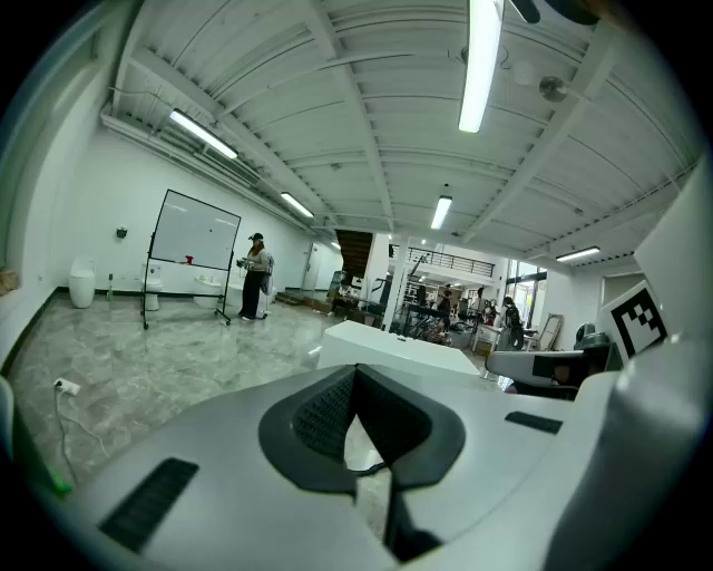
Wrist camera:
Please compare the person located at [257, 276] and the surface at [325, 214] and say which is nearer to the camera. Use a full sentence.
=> Comparing the person located at [257, 276] and the surface at [325, 214], the smaller distance from the camera belongs to the person located at [257, 276].
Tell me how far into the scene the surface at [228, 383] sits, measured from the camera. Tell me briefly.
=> The depth of the surface at [228, 383] is 1.17 meters.
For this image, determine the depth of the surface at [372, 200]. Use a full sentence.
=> Seen from the camera, the surface at [372, 200] lies at a depth of 3.60 meters.
